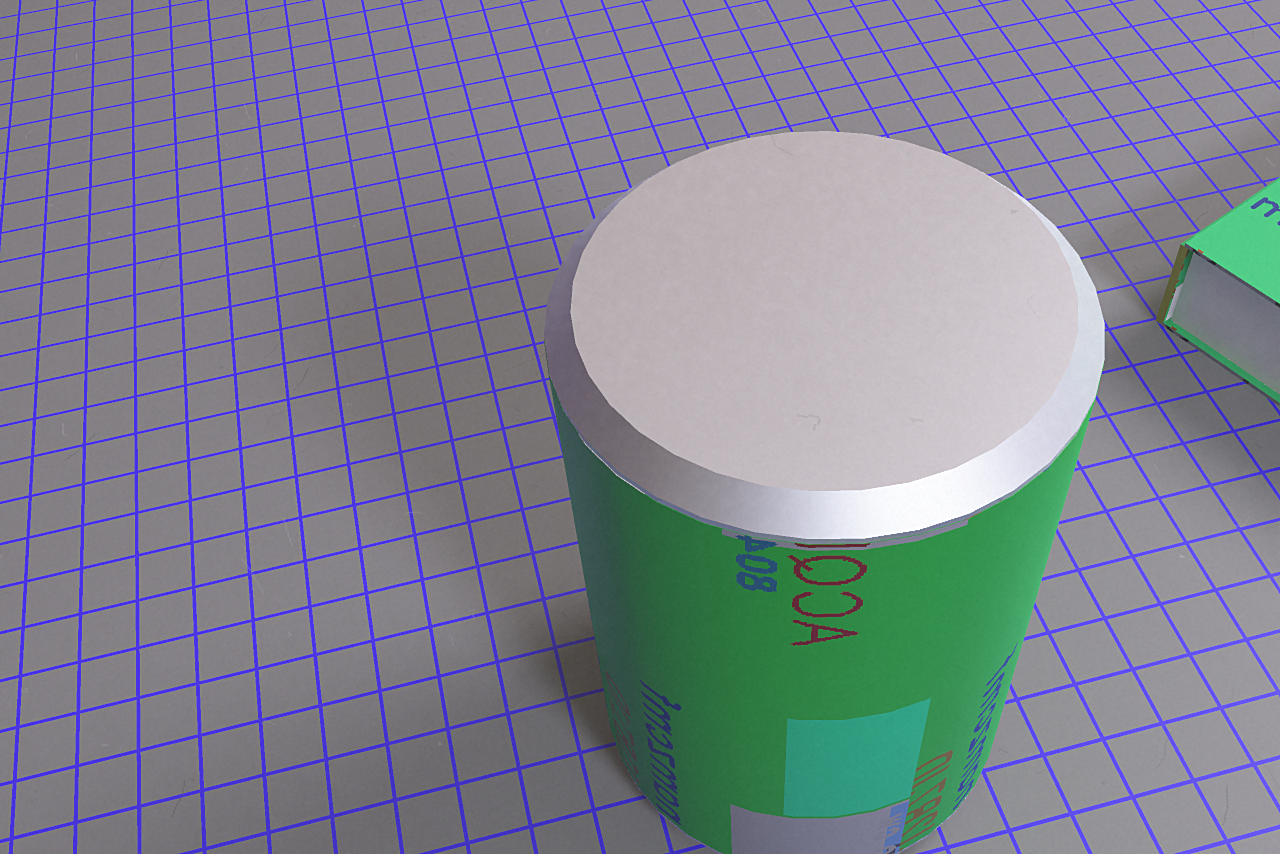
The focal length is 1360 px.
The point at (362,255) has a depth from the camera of 352 mm.
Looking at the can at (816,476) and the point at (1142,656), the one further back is the point at (1142,656).
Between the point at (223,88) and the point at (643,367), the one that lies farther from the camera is the point at (223,88).
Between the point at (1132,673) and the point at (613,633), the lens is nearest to the point at (613,633).
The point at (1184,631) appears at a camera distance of 267 mm.
